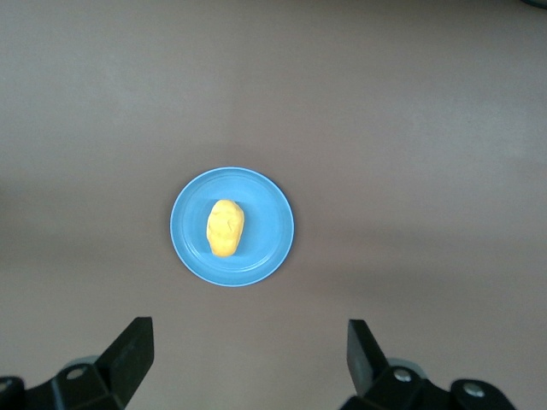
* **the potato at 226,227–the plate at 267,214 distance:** 3 inches
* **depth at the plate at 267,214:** 22 inches
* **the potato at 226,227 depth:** 19 inches
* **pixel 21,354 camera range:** 23 inches
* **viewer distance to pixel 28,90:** 20 inches
